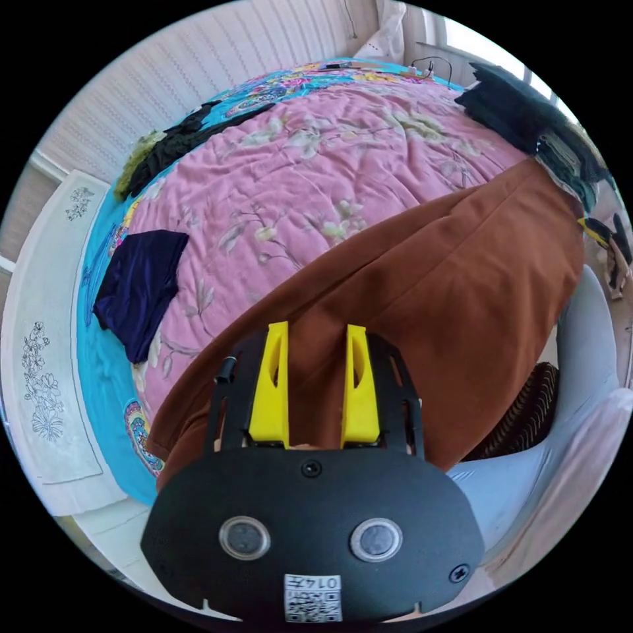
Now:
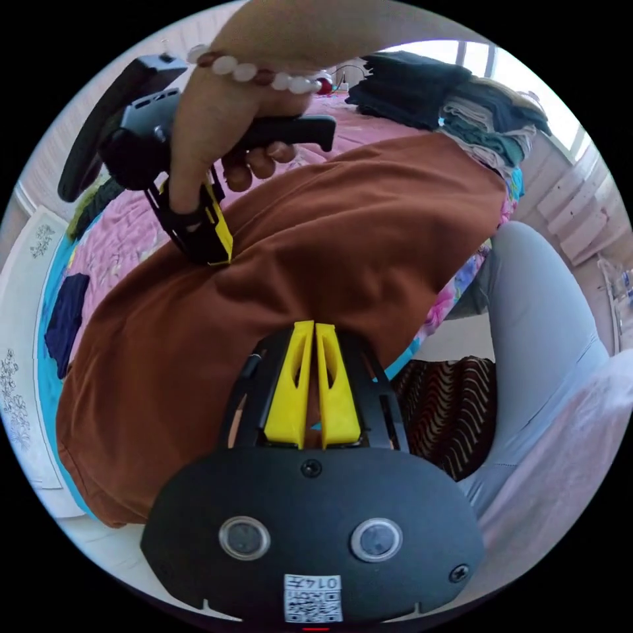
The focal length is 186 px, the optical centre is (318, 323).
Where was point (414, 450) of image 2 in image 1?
[496, 427]
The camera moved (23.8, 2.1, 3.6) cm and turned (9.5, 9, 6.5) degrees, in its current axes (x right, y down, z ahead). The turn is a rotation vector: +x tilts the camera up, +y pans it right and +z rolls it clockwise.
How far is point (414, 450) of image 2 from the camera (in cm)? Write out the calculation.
Match in image 1: (496, 427)
Lens distortion: too large to triangulate
Depth ≈ 26.1 cm
